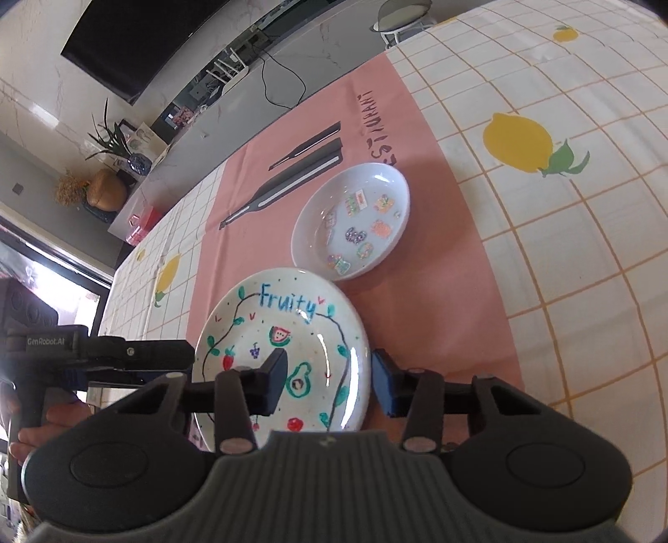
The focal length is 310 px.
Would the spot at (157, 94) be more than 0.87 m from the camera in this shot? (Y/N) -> Y
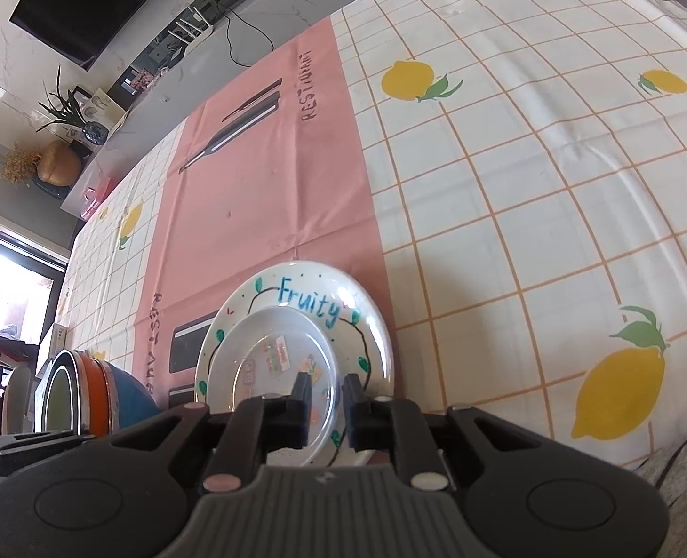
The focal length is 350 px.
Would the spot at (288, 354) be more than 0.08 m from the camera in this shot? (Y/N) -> Y
